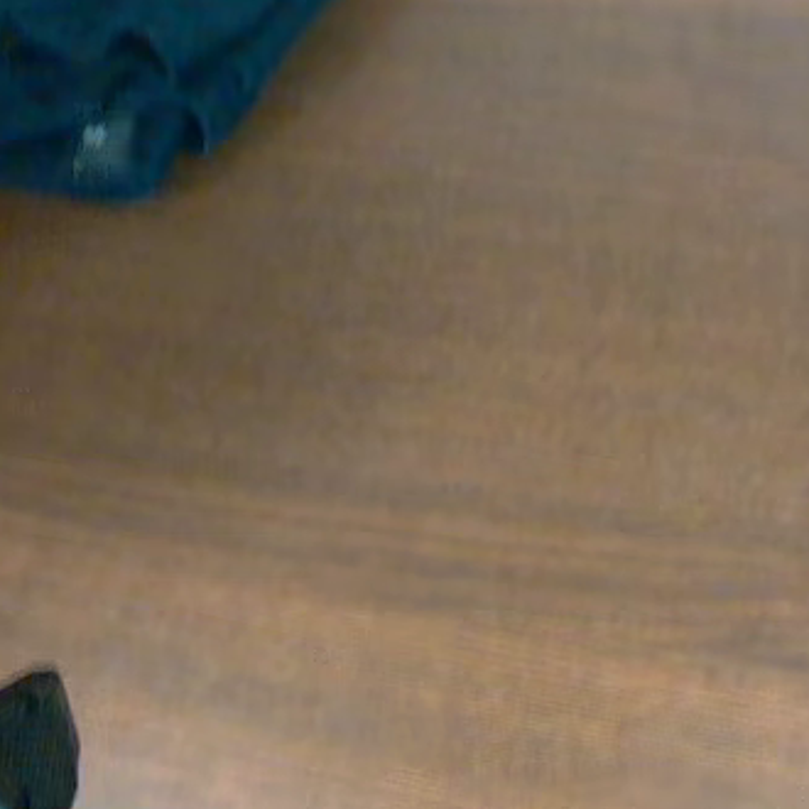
**Do you need to move left to be aligned with the navy garment located at x=25, y=84?**
yes

**if the hand moves 20 centimeters straight ahead, does it still fall short of the navy garment located at x=25, y=84**
yes

**wrist view, how much up or down to line the jaws with the navy garment located at x=25, y=84 (cm)? Leave out the unit. Count down as positive.**
-5.5

